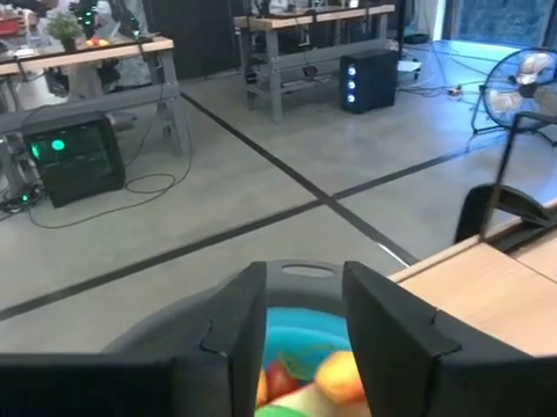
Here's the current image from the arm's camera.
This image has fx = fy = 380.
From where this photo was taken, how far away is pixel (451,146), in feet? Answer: roughly 8.7 feet
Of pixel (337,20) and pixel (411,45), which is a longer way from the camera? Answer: pixel (411,45)
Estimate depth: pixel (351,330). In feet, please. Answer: roughly 0.3 feet
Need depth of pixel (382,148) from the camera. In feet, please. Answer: roughly 9.0 feet
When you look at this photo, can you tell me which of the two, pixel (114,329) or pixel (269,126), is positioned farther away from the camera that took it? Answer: pixel (269,126)
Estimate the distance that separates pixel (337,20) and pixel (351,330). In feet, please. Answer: roughly 11.3 feet
